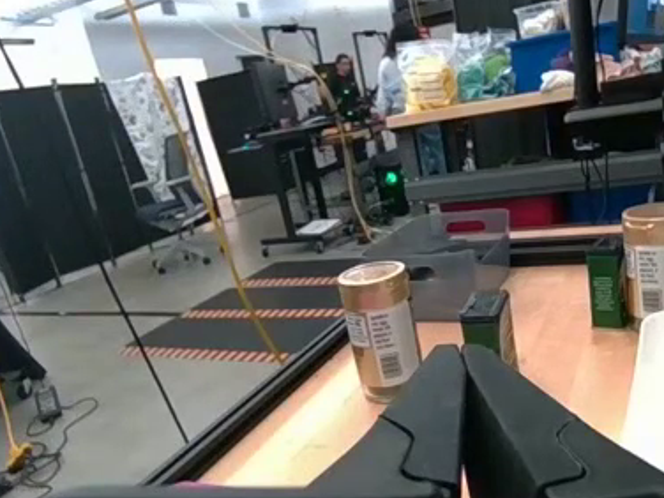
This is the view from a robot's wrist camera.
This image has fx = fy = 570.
In a 180-degree rotated copy of this photo, is the gripper to the right of the tan-lidded spice jar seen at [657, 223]? -> yes
Scanning the image from left to right, would you reach the tan-lidded spice jar after or before the gripper? -> after
